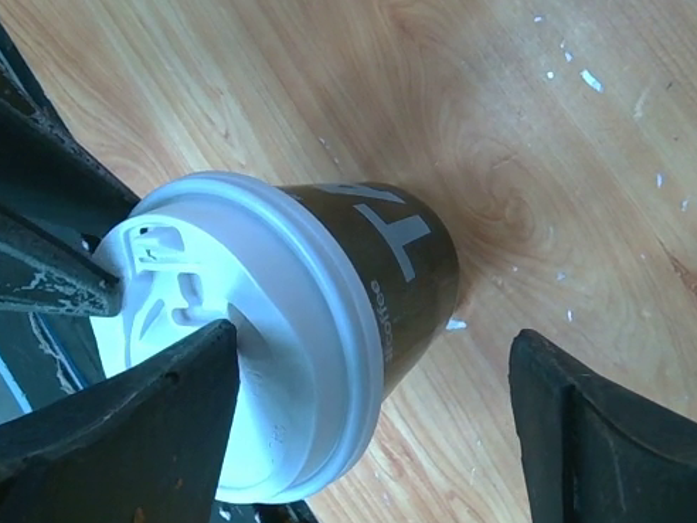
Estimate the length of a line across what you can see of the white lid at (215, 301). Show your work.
True size ≈ 8.0 cm
Opposite edges: (135, 211), (356, 458)
Apparent size = √((356 − 135)² + (458 − 211)²) = 331 px
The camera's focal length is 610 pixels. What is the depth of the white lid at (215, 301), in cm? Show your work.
Depth = focal length × true size ÷ apparent size = 610 × 8.0 ÷ 331 = 14.7 cm
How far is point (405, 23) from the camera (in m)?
0.22
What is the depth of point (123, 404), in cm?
9.3
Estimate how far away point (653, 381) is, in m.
0.21
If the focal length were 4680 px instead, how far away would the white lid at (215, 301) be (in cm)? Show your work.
Depth = focal length × true size ÷ apparent size = 4680 × 8.0 ÷ 331 = 113.1 cm
